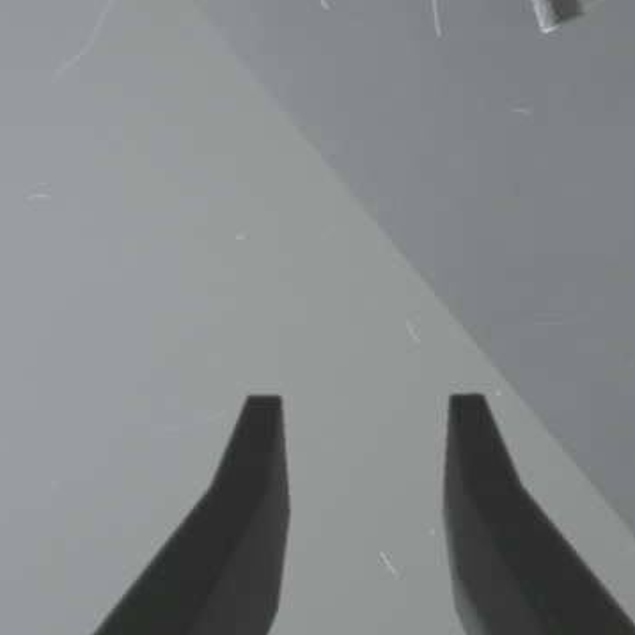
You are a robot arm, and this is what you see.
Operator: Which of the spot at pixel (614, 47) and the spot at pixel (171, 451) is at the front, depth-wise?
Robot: The spot at pixel (614, 47)
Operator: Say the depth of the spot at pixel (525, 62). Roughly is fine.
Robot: Approximately 6 inches
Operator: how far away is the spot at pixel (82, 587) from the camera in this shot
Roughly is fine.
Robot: Approximately 10 inches
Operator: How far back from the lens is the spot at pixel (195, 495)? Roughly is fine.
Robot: Approximately 9 inches
